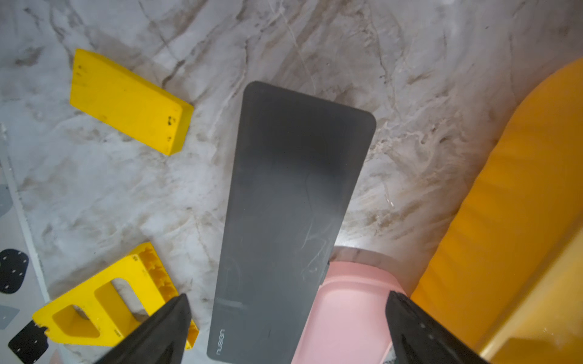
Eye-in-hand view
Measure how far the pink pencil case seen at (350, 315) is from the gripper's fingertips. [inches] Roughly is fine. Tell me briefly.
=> Something like 3 in.
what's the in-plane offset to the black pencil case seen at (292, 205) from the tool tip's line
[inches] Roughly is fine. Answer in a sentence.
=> Correction is 0 in right and 1 in up.
